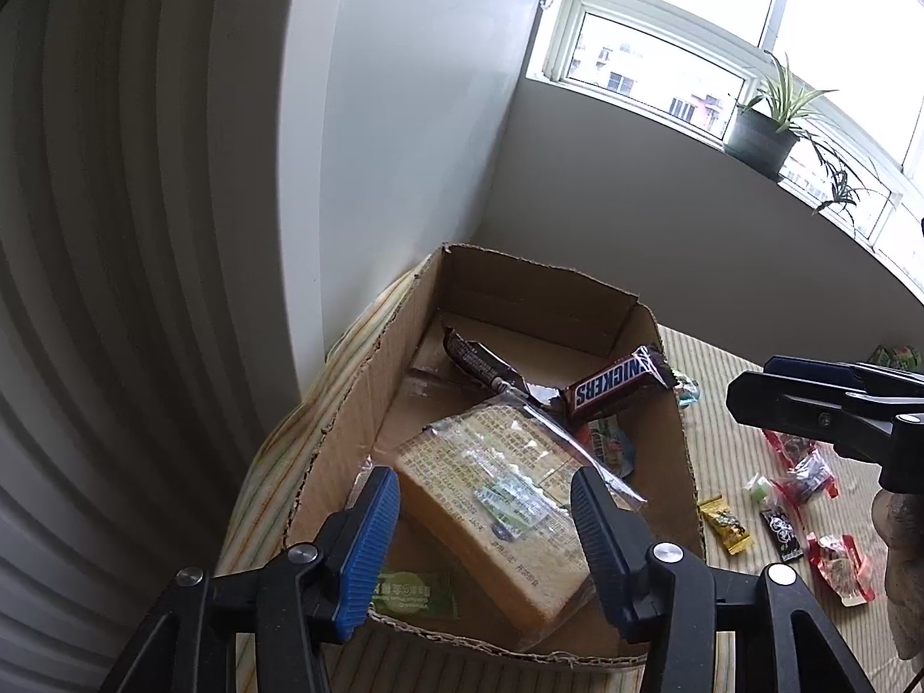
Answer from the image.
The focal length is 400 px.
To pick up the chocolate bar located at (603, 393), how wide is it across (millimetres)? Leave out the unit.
27

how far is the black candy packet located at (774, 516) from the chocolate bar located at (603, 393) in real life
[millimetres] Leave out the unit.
183

